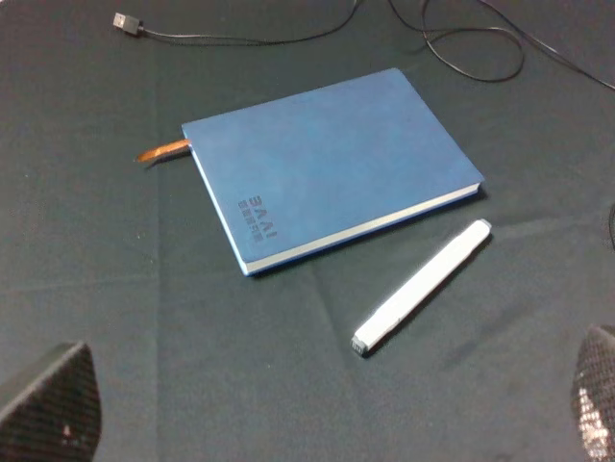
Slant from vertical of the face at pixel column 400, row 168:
89°
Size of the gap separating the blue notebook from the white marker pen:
2.1 centimetres
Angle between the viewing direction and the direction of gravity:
36°
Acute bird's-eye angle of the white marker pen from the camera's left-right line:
44°
